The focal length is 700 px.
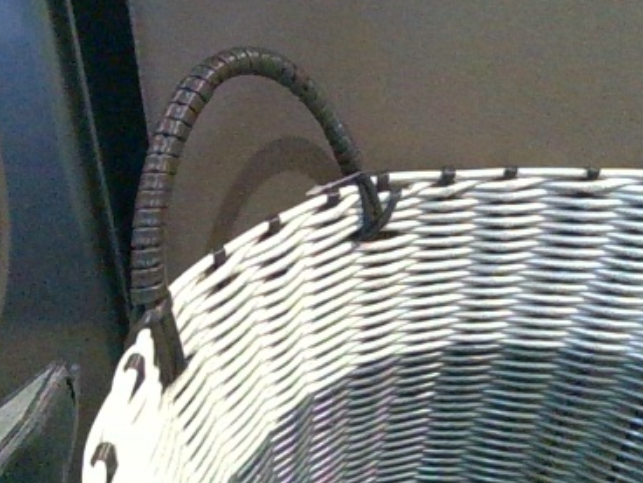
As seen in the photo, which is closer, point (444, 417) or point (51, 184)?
point (51, 184)

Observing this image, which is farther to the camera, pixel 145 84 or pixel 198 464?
pixel 145 84

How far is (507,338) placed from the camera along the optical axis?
1.366 feet

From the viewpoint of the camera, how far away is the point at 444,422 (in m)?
0.444

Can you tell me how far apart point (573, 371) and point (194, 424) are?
0.246 meters

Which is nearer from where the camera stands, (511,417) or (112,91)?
(112,91)

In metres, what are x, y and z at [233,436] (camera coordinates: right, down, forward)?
(-0.041, 0.091, 0.326)

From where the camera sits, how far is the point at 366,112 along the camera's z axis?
1.163ft

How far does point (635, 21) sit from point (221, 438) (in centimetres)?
28.0

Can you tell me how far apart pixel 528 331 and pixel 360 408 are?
0.354ft

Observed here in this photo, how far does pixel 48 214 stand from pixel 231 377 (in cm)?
13.4

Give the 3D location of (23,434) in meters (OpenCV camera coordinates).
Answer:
(-0.035, 0.022, 0.079)

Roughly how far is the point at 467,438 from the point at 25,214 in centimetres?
30.0

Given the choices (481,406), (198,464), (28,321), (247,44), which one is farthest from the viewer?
(481,406)

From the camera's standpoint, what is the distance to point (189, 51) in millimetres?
337

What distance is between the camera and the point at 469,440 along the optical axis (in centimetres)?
45.2

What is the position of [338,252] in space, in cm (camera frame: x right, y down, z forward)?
(0.8, 0.5, 35.0)

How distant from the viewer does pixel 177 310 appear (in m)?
0.264

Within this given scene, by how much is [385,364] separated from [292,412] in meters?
0.068

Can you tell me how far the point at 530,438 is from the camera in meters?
0.453

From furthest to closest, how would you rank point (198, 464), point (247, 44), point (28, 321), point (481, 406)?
1. point (481, 406)
2. point (28, 321)
3. point (247, 44)
4. point (198, 464)

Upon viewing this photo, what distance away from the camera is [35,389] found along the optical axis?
88 millimetres

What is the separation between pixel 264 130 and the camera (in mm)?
365
